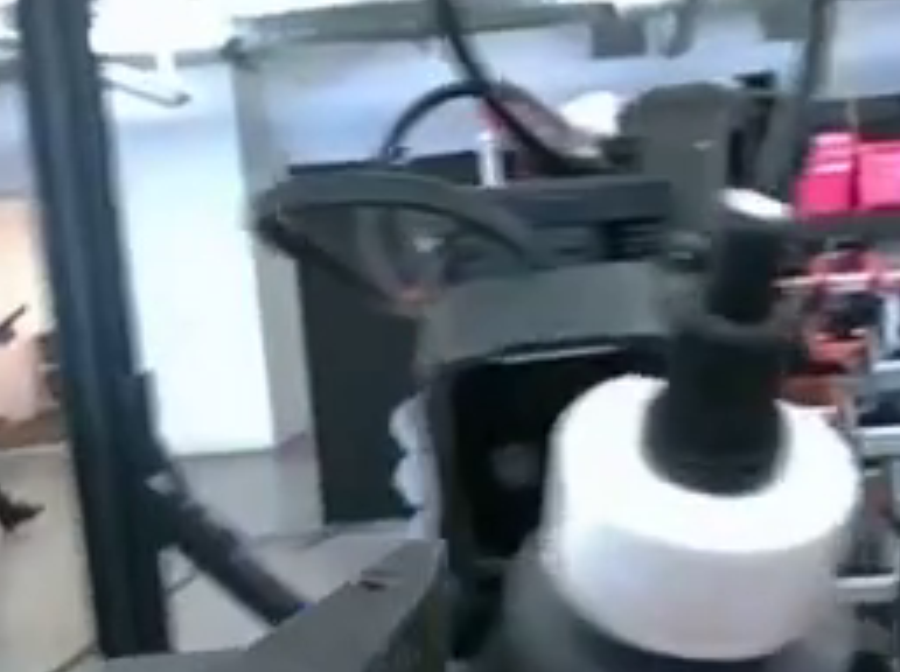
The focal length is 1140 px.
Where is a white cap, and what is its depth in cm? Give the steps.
Position in the image: (691, 572)
Endpoints: (549, 496), (841, 552)
Span in the image = √((841 − 549)² + (552 − 496)²) = 297 px
Actual span ≈ 2.8 cm
Depth = focal length × actual span ÷ span in the image = 1140 × 2.8 ÷ 297 = 10.7 cm
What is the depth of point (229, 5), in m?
5.090
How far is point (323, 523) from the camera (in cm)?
495.8
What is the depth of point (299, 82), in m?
5.352
